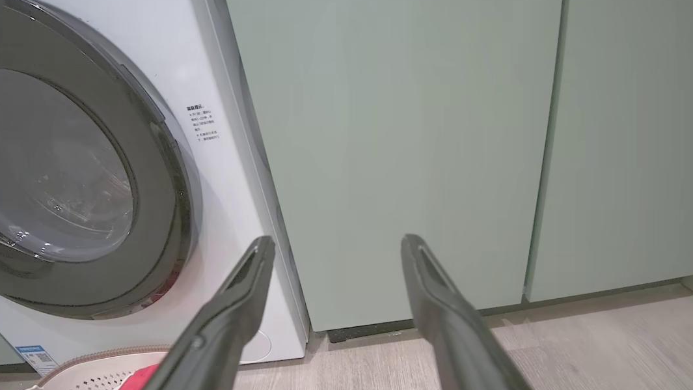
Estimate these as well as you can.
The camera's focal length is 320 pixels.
What's the range from the camera to point column 19, row 137?
Answer:
Looks like 468 millimetres.
Distance of the door seen at column 42, row 161 from the lens?
Answer:
Roughly 491 millimetres from the viewpoint.
How much deeper does point column 520, row 292 sit in the image than point column 502, row 81?
Answer:
by 164 millimetres
the depth at point column 351, row 364?
Answer:
Approximately 657 millimetres.
If I'm looking through this camera, how far away is point column 675, row 121?
Answer:
That's 497 millimetres.
Give me the depth of point column 276, row 204.
Answer:
Looks like 529 millimetres.
From point column 276, row 204, how far is point column 675, row 121?
Answer:
They're about 644 millimetres apart.
how far away is point column 351, row 364 from the door seen at column 42, row 161
Answer:
Somewhere around 678 millimetres.
